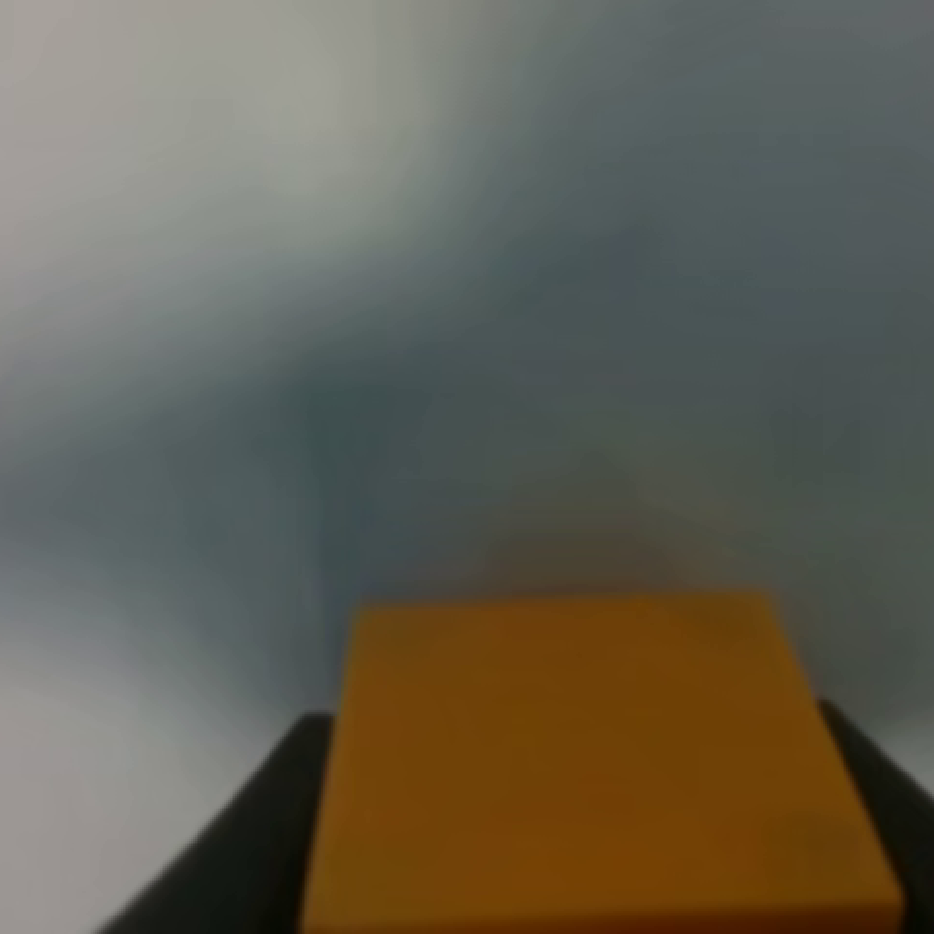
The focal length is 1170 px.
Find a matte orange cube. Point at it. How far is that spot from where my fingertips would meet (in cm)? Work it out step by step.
Where the fingertips would meet: at (553, 775), depth ≈ 12.0 cm
Matte orange cube: at (613, 763), depth ≈ 9.4 cm
Forward = object depth - fingertip depth = 9.4 - 12.0 = -2.6 cm
Right of the fingertips ≈ 0.4 cm
Down from the fingertips ≈ -0.8 cm
Total distance = √(forward² + right² + down²) = √((-2.6)² + 0.4² + (-0.8)²) = 2.7 cm
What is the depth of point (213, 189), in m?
0.107
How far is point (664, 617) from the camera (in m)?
0.114
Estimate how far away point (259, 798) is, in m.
0.098
